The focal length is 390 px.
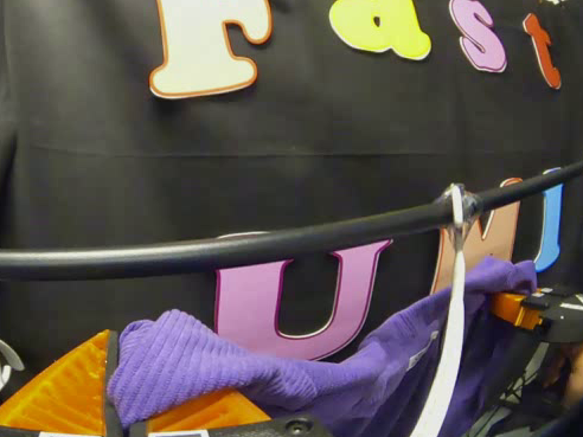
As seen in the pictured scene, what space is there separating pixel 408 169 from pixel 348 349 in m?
0.35

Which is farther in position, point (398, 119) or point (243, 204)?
point (398, 119)

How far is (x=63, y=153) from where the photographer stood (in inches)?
17.14

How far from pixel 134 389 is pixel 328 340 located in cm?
56.8

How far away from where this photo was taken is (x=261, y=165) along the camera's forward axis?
0.55 meters

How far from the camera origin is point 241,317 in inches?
22.26

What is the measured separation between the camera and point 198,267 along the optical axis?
163 millimetres

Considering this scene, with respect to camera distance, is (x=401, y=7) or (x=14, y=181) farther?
(x=401, y=7)

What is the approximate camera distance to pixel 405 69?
63.2 centimetres

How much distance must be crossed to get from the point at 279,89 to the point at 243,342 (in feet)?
1.45

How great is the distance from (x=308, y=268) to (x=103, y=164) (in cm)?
35.8

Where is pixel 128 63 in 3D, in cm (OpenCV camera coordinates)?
(-22.8, -26.1, 47.6)

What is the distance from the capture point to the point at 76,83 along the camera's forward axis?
0.44m

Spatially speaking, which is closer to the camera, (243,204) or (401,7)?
(243,204)

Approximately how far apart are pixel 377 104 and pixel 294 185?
0.21m

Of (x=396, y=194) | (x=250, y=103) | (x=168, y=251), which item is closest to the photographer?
(x=168, y=251)

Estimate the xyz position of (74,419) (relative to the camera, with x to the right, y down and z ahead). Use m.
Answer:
(-0.047, 0.063, 0.075)

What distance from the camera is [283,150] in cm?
55.6

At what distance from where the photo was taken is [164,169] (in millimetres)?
501

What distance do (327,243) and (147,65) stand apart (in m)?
0.46

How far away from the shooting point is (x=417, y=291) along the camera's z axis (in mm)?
659

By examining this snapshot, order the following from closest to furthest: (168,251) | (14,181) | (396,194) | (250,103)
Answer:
(168,251), (14,181), (250,103), (396,194)

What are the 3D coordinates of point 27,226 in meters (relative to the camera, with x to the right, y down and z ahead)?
(-0.343, 0.024, 0.415)
